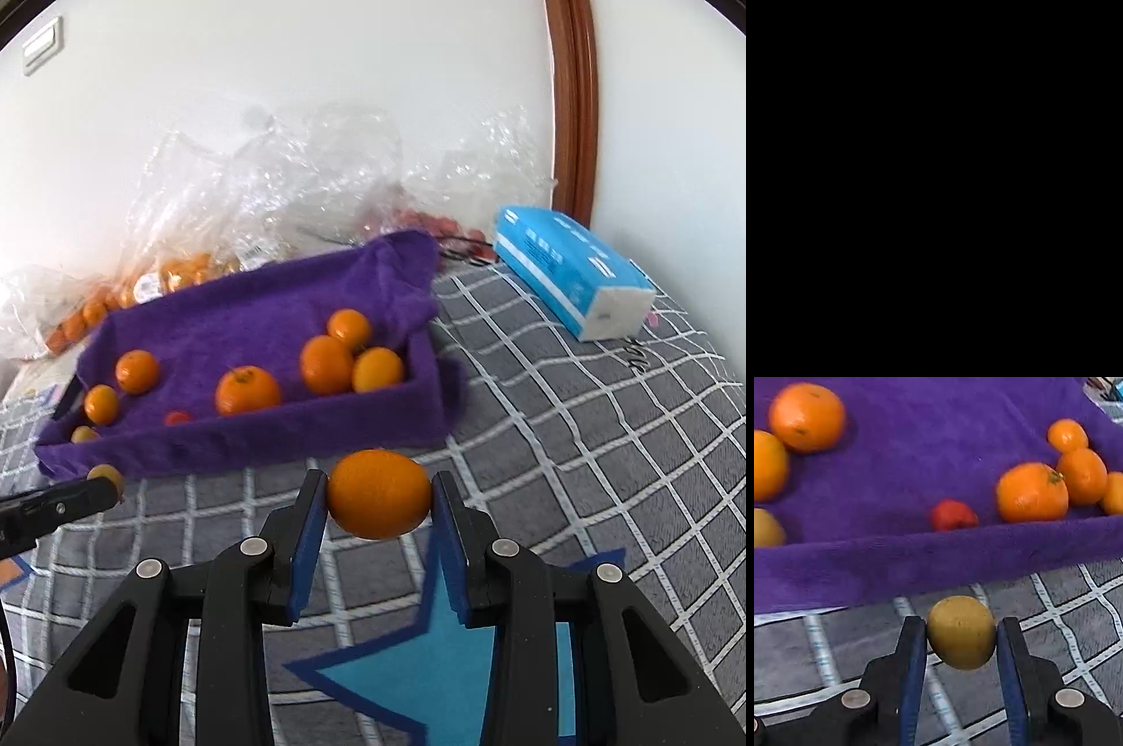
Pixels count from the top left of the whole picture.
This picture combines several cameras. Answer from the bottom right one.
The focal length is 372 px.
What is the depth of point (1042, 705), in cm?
7.7
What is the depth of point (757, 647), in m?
0.132
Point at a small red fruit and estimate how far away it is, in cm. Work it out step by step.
Position in the image: (953, 514)
Edges: (931, 514), (975, 514)
Apparent span = 975 − 931 = 44 px
Real span ≈ 2.2 cm
Depth = focal length × real span / apparent span = 372 × 2.2 / 44 = 18.6 cm
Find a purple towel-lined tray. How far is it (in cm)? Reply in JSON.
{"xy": [858, 568], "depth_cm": 14.4}
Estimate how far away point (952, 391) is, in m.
0.278
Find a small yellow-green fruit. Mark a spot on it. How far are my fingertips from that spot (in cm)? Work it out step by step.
Where the fingertips would meet: pixel (958, 630), depth ≈ 13.1 cm
Small yellow-green fruit: pixel (962, 631), depth ≈ 11.5 cm
Ahead = object depth − fingertip depth = 11.5 − 13.1 = -1.6 cm
Right of the fingertips ≈ 0.1 cm
Down from the fingertips ≈ -0.4 cm
Distance = √(ahead² + right² + down²) = √((-1.6)² + 0.1² + (-0.4)²) = 1.7 cm
